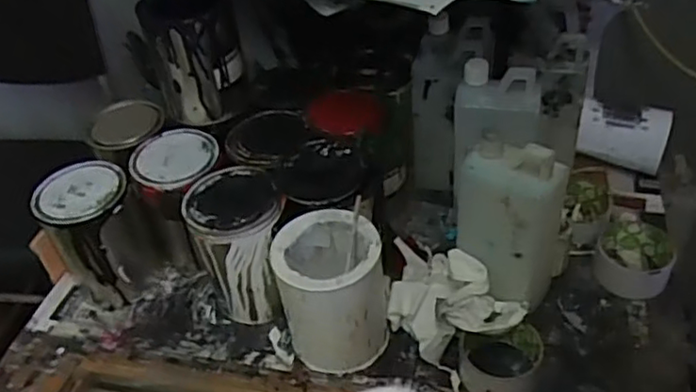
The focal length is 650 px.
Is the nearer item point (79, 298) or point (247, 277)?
point (247, 277)

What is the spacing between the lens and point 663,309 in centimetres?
71.3

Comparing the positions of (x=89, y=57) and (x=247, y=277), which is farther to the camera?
(x=89, y=57)

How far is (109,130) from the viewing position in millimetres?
825

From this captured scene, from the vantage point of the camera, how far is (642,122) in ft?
2.72

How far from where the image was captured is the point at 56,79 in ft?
3.83

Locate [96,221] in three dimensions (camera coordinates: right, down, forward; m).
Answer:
(-0.274, 0.028, 0.705)

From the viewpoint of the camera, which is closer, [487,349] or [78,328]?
[487,349]

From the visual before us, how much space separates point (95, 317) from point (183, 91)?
0.29 metres

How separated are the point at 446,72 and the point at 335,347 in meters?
0.34

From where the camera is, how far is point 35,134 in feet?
4.27

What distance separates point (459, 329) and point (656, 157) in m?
0.38

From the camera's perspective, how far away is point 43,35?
3.693 feet

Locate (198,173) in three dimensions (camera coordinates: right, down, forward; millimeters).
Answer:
(-170, -25, 734)

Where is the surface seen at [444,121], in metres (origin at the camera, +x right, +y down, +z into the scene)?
(0.119, -0.092, 0.795)

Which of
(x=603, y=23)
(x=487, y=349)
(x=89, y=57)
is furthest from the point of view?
(x=89, y=57)

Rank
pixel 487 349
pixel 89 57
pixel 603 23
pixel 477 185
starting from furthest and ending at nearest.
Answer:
pixel 89 57
pixel 603 23
pixel 487 349
pixel 477 185

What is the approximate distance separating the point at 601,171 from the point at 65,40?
35.89 inches

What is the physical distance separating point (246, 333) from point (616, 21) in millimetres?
577

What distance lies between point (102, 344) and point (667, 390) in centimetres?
61.4

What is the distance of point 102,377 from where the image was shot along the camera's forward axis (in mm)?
721

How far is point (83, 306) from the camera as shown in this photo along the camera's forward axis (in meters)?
0.79

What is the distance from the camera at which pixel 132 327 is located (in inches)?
30.18
